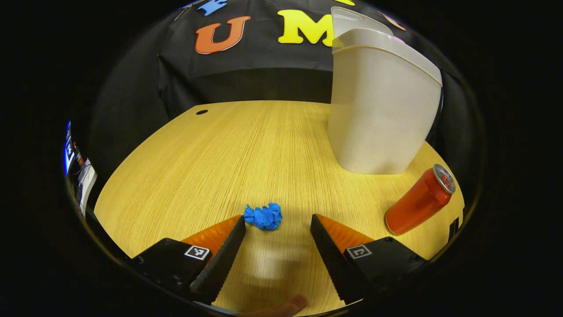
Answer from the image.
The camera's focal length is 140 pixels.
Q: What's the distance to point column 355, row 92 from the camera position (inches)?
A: roughly 5.7 inches
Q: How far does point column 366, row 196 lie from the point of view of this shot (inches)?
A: roughly 7.0 inches
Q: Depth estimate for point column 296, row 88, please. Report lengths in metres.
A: roughly 0.518 metres
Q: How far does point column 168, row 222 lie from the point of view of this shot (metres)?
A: roughly 0.131 metres
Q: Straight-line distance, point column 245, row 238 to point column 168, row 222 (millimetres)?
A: roughly 115 millimetres
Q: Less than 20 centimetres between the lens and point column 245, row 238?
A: yes
